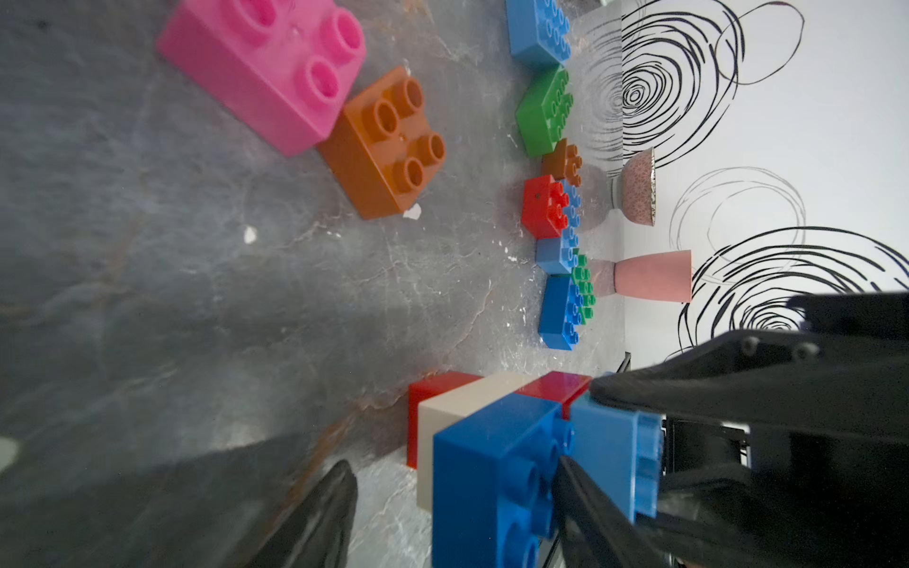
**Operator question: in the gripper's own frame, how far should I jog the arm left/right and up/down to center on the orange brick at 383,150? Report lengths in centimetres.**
Move 2.0 cm left and 8.0 cm up.

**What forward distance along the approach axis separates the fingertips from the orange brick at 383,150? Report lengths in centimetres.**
The orange brick at 383,150: 3.8 cm.

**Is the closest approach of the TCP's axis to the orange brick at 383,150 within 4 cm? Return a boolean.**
False

